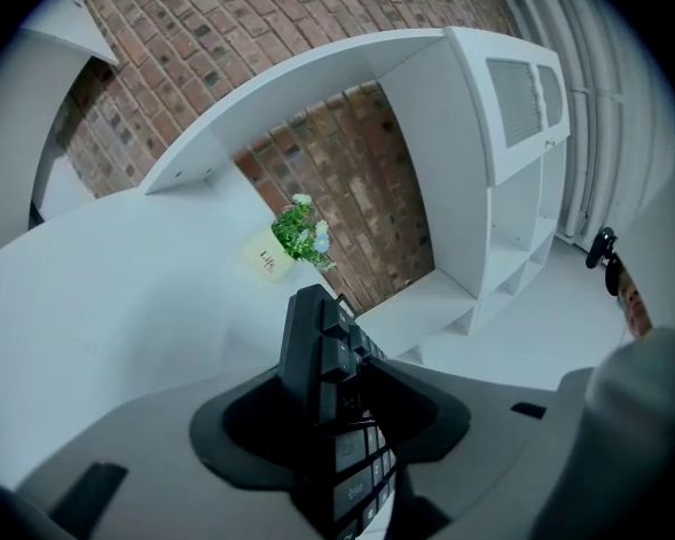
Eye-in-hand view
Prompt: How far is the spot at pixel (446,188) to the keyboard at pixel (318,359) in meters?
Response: 0.507 m.

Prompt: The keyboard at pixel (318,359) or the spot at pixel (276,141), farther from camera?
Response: The spot at pixel (276,141).

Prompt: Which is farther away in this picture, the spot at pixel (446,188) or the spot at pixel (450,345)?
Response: The spot at pixel (450,345).

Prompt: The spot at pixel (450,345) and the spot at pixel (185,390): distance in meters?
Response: 0.897 m.

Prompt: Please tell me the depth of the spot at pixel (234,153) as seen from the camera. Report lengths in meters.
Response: 0.301 m.

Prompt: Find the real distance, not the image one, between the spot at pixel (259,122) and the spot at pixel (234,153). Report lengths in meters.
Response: 0.114 m.

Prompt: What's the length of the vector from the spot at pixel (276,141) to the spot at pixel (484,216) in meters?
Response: 0.543 m.

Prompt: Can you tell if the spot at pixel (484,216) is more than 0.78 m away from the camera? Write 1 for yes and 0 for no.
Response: 0

